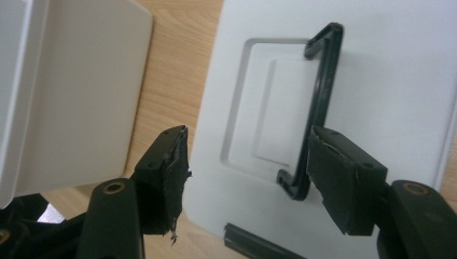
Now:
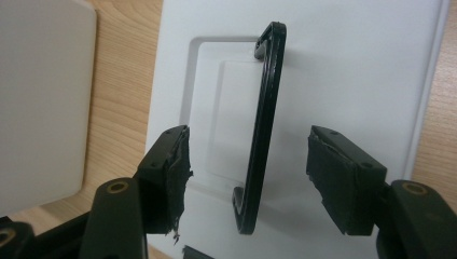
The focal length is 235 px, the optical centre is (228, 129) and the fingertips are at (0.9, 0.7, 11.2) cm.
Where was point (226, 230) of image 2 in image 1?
[269, 208]
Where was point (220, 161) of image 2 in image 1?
[267, 147]
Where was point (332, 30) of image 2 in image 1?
[378, 33]
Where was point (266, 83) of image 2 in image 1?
[322, 78]
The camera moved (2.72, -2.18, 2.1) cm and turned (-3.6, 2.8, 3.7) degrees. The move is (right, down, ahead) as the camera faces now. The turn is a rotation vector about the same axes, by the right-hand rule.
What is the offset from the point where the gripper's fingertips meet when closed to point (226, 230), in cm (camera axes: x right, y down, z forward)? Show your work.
Same point in image 1: (269, 208)
Lens distortion: small
With the camera's turn undone = (269, 208) rotated by (3.6, -2.8, -3.7) degrees = (261, 189)
Shift in y = 189 − 230 = -41 px
Pixels from centre = 189 − 129 = 60 px
Depth = (focal length × move down − pixels from centre × move ahead) ÷ shift = (235 × (-2.18) − 60 × 2.1) ÷ (-41) = (-512.3 − 126) ÷ (-41) = -638.3 ÷ (-41) = 15.6 cm
Right of the camera = (x − centre x) × depth ÷ focal length = (226 − 228) × 15.6 ÷ 235 = -0.1 cm
Down from the camera = (y − centre y) × depth ÷ focal length = (230 − 129) × 15.6 ÷ 235 = 6.7 cm
From the fingertips = (right, down, depth) − fingertips = (-0.1, 6.7, 15.6) − (0.9, 0.7, 11.2) = (-1.0, 6.0, 4.4) cm
If I closed now, would that point be between the fingertips? no
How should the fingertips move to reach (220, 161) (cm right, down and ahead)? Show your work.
Same point in image 1: (267, 147)
Lens distortion: small
With the camera's turn undone = (267, 147) rotated by (3.6, -2.8, -3.7) degrees = (256, 130)
Shift in x = 256 − 220 = 36 px
Pixels from centre = 256 − 228 = 28 px
Depth = (focal length × move right − pixels from centre × move ahead) ÷ shift = (235 × 2.72 − 28 × 2.1) ÷ 36 = (639.2 − 58.8) ÷ 36 = 580.4 ÷ 36 = 16.1 cm
Right of the camera = (x − centre x) × depth ÷ focal length = (220 − 228) × 16.1 ÷ 235 = -0.5 cm
Down from the camera = (y − centre y) × depth ÷ focal length = (161 − 129) × 16.1 ÷ 235 = 2.2 cm
From the fingertips = (right, down, depth) − fingertips = (-0.5, 2.2, 16.1) − (0.9, 0.7, 11.2) = (-1.4, 1.5, 4.9) cm
If I closed now, would that point be between the fingertips? no
